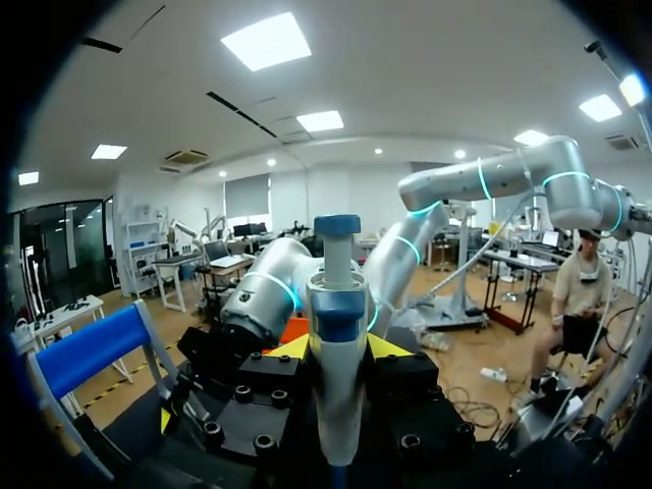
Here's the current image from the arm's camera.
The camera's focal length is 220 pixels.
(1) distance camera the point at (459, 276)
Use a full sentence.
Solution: Along the camera's viewing axis, the point at (459, 276) is 2126 mm out.
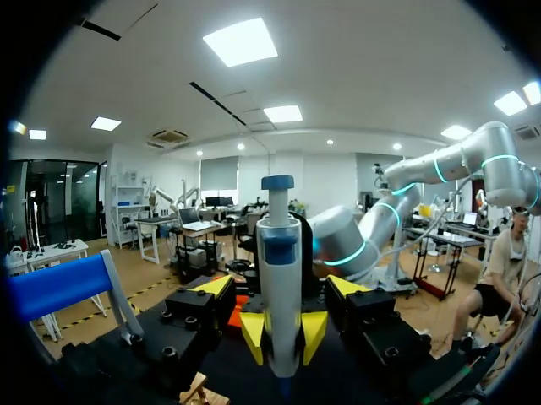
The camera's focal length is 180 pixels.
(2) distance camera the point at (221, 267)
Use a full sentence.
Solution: Along the camera's viewing axis, the point at (221, 267) is 2623 mm out.
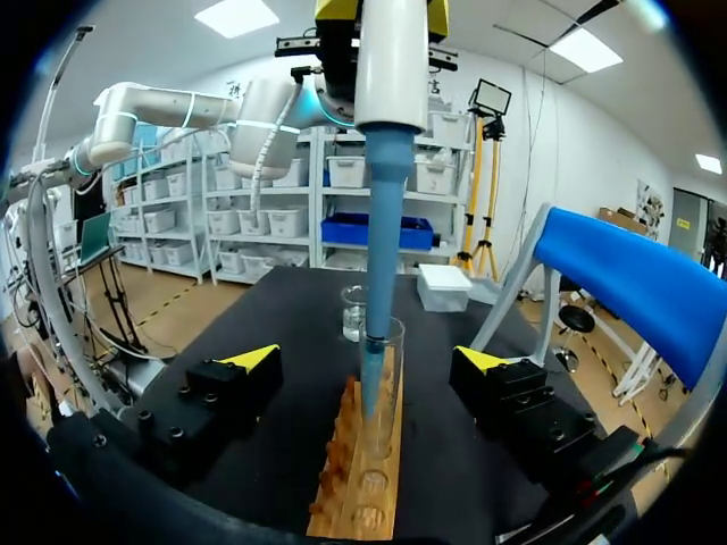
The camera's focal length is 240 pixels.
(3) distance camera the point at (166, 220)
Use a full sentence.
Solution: Along the camera's viewing axis, the point at (166, 220) is 2234 mm out.
